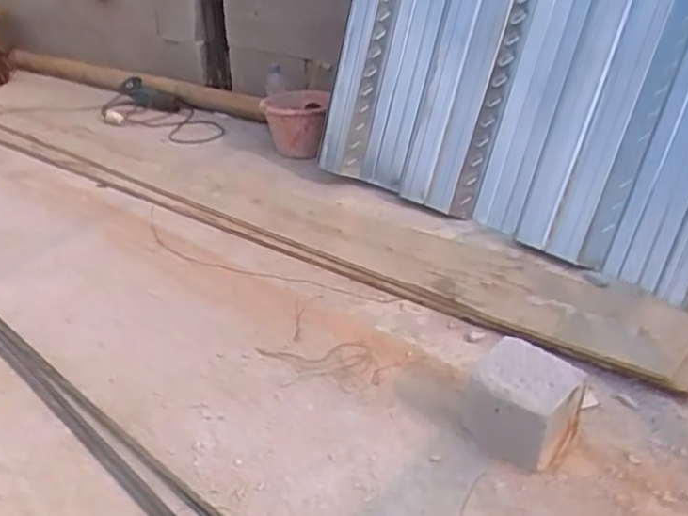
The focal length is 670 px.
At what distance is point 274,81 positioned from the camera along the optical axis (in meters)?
2.608

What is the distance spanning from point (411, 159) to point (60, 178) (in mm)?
1256

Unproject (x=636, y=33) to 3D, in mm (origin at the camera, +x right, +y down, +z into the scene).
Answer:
(645, -495, 1479)

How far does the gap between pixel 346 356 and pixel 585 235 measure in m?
0.693

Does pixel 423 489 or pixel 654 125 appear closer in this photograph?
pixel 423 489

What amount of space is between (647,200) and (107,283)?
123.6 centimetres

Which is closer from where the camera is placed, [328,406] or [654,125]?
[328,406]

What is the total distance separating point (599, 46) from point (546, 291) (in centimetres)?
61.0

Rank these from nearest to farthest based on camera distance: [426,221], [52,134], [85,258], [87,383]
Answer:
[87,383], [85,258], [426,221], [52,134]

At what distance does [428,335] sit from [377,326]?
11.1 centimetres

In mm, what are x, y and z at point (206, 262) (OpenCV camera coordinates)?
(-335, 10, 1635)

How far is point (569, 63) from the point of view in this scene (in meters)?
1.651

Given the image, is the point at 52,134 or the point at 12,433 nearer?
the point at 12,433

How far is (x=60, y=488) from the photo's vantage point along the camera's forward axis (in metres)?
0.946

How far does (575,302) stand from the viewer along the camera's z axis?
1.407m

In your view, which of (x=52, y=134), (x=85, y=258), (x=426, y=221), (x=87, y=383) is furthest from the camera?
(x=52, y=134)

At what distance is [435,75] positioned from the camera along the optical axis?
1860mm

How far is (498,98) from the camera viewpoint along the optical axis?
169.4 centimetres

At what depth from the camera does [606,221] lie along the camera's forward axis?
5.069 feet

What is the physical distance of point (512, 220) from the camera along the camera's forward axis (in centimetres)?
174.8

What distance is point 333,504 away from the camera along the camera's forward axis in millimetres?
918

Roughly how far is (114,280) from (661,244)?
1.226 metres

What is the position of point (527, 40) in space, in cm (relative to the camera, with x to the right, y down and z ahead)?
(45.0, -53.4, 164.4)
